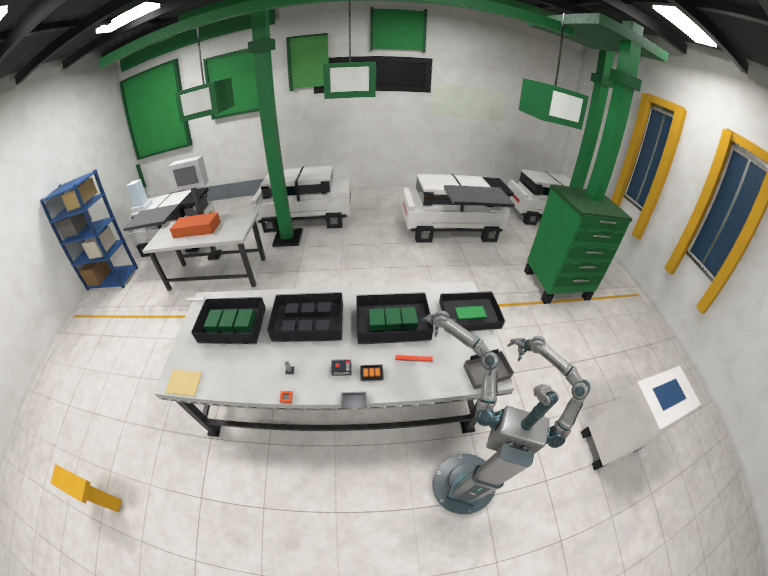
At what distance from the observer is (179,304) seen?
3.54 m

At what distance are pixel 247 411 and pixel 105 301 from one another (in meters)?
3.58

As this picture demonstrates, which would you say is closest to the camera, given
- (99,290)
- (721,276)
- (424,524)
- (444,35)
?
(424,524)

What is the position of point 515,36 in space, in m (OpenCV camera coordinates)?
(2.536, -4.851, 4.021)

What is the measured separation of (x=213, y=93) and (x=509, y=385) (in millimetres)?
4385

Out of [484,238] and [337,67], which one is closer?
[337,67]

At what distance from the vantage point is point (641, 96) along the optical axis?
294.0 centimetres

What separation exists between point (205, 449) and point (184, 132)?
5.92 meters

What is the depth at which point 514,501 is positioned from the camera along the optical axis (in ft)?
6.29

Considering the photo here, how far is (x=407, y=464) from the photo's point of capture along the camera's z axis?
223.2 cm

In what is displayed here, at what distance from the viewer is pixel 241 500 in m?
1.89

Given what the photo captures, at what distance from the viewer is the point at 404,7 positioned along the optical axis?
3.71 metres

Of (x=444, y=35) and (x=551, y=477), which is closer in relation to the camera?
(x=551, y=477)

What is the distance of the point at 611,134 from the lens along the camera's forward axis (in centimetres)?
243.6

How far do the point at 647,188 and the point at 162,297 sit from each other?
7.84 m

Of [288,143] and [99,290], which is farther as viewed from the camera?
[288,143]

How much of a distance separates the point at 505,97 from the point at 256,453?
6.94m

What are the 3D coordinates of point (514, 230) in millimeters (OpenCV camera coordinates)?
(2341, -1032, 5025)

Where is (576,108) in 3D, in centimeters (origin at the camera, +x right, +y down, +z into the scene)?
(219.5, -204.7, 253.7)

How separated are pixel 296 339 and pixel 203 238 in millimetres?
2237

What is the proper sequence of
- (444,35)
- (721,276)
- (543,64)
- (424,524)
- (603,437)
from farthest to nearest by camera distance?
(543,64) → (444,35) → (721,276) → (603,437) → (424,524)

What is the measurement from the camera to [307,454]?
226.9cm

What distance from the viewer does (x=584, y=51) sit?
3.99 m
